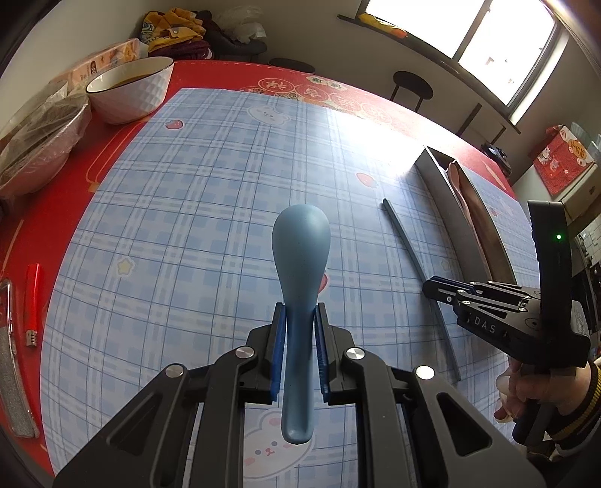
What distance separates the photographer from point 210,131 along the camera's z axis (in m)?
0.25

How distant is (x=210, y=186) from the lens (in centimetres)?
21.1

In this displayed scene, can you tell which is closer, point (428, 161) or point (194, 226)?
point (194, 226)

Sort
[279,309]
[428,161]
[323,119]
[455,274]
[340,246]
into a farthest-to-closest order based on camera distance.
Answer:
[323,119] → [428,161] → [455,274] → [340,246] → [279,309]

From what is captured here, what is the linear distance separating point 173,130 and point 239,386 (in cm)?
30.6

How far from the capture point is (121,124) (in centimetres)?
23.0

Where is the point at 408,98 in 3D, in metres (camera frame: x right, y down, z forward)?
(0.635, -0.869, 1.014)

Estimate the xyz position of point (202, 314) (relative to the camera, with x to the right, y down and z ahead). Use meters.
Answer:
(-0.070, 0.048, 0.154)

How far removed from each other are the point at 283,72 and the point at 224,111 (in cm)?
26.4

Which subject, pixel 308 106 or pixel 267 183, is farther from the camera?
pixel 308 106

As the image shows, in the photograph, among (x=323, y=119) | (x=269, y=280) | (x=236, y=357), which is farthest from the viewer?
(x=323, y=119)

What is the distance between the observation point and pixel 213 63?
1.288 ft

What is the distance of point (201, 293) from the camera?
16.1cm

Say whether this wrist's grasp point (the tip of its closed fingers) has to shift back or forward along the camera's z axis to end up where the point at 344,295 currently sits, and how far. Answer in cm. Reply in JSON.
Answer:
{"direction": "forward", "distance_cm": 5.9}

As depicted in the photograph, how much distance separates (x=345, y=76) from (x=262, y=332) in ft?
4.36

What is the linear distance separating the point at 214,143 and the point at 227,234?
13.1cm

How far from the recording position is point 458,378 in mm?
171

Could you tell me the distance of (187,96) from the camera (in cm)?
29.1

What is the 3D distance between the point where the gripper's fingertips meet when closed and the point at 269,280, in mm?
56

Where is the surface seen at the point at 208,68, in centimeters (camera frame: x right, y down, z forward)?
(-20.3, -40.5, 37.0)

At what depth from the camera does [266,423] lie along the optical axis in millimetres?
126

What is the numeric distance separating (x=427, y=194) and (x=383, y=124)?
0.19m

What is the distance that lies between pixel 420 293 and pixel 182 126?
1.154ft

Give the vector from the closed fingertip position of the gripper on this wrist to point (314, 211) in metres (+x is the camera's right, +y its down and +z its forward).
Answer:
(0.009, -0.057, 0.002)

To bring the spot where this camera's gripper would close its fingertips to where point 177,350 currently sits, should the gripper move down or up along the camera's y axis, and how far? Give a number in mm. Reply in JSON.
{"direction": "down", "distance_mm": 36}

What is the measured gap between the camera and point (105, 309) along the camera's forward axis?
5.12 inches
